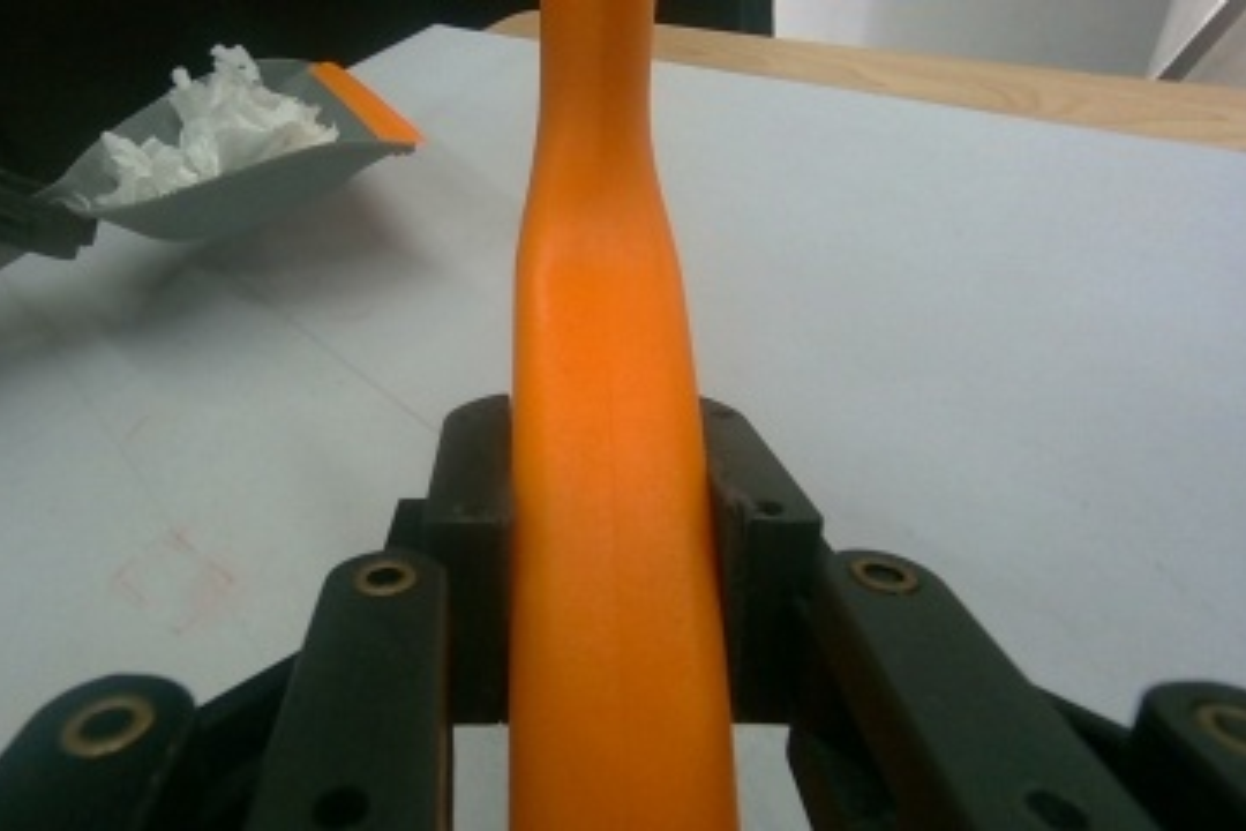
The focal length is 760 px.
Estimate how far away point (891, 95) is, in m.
0.434
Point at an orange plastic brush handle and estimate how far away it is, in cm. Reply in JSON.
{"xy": [617, 708], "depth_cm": 7.3}
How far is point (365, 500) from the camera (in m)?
0.262
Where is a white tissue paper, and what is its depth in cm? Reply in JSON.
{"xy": [244, 122], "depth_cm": 34.7}
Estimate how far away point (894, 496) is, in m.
0.219
